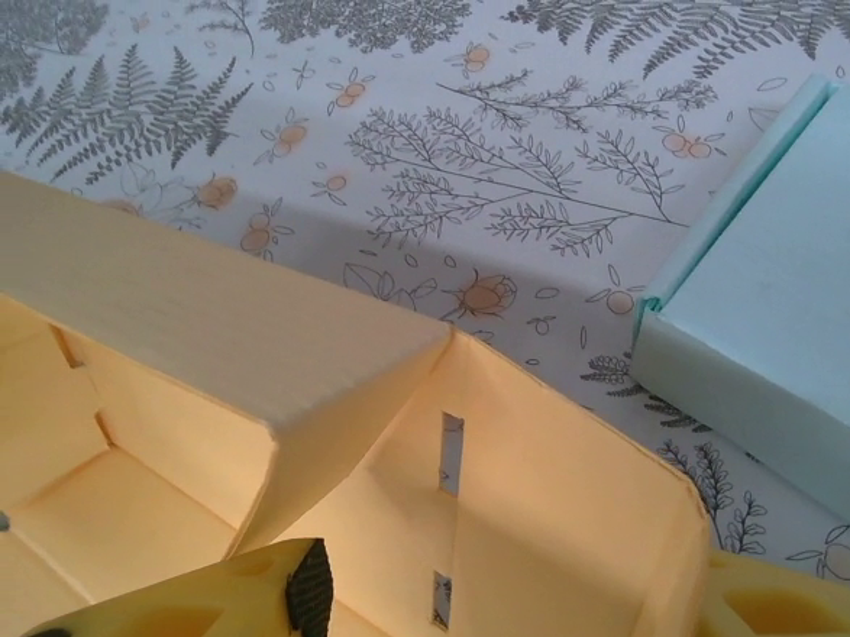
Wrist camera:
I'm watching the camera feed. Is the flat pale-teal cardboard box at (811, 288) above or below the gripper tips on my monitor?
above
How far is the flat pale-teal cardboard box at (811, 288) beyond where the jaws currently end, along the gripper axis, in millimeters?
65 mm
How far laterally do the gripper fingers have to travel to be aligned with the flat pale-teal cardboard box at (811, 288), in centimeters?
8.7 cm right
